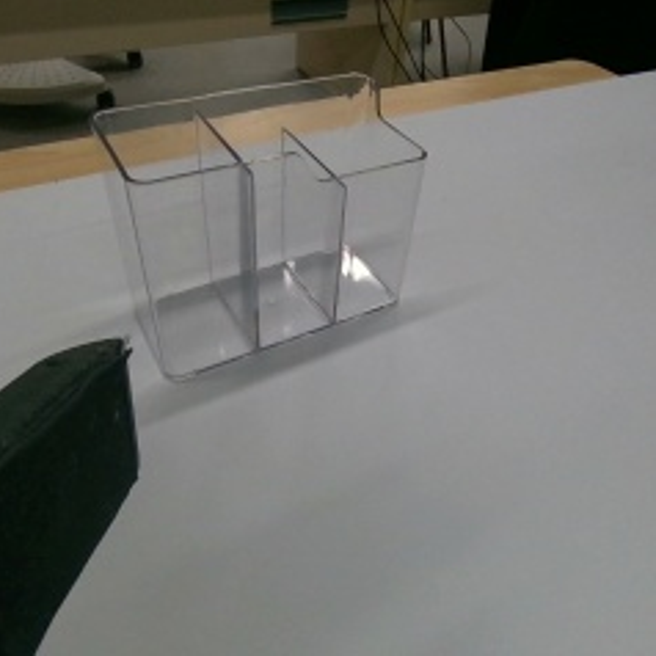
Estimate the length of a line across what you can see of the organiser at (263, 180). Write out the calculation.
Physical size ≈ 11.5 cm
Edges: (247, 89), (305, 336)
Size in the image = √((305 − 247)² + (336 − 89)²) = 254 px
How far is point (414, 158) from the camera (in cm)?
25.8
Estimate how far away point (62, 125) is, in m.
1.671
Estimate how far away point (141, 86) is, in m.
1.877
